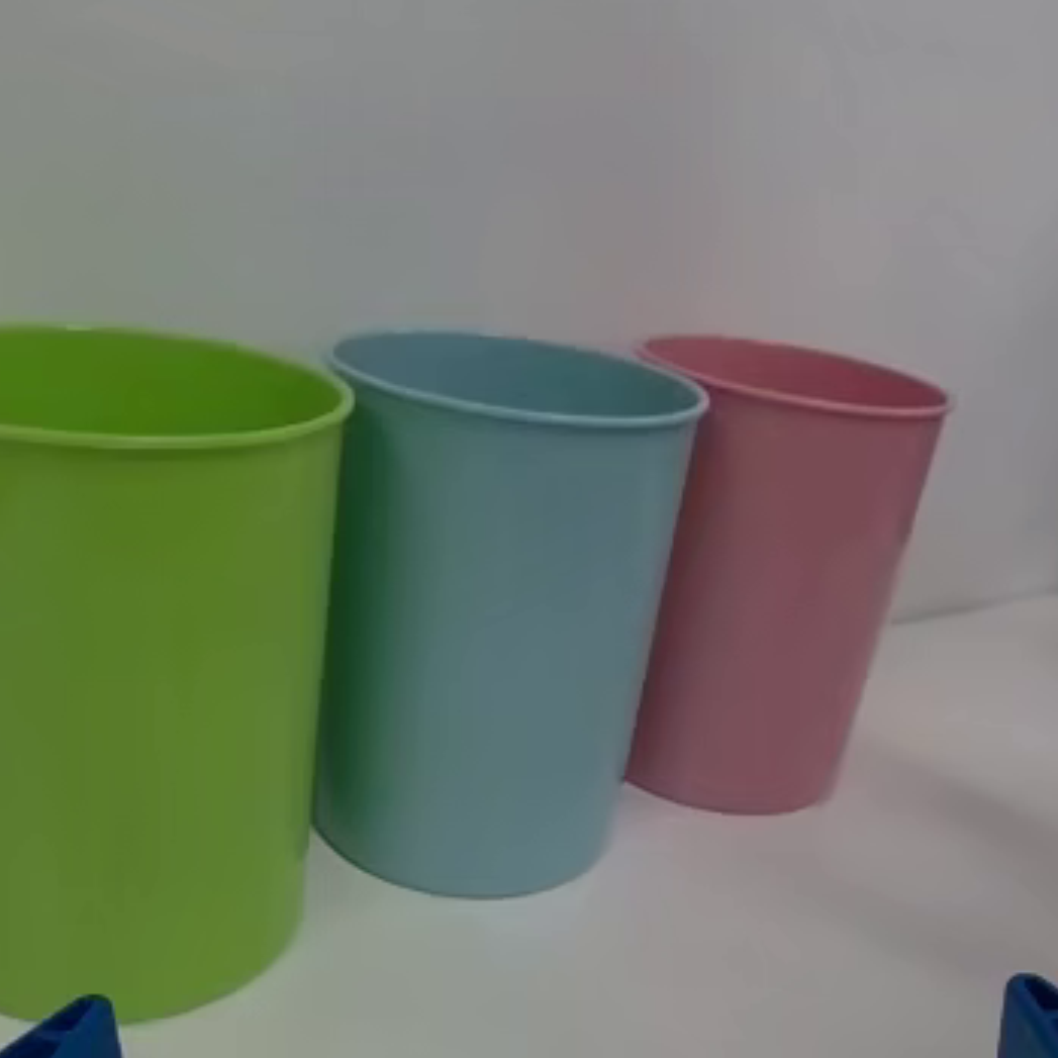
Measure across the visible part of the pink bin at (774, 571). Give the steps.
Physical span ≈ 25.4 cm
Edge pixels: (783, 812), (793, 348)
Apparent span = √((793 − 783)² + (812 − 348)²) = 464 px
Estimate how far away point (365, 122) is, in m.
0.529
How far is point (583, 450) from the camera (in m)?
0.447
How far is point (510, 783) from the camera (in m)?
0.512
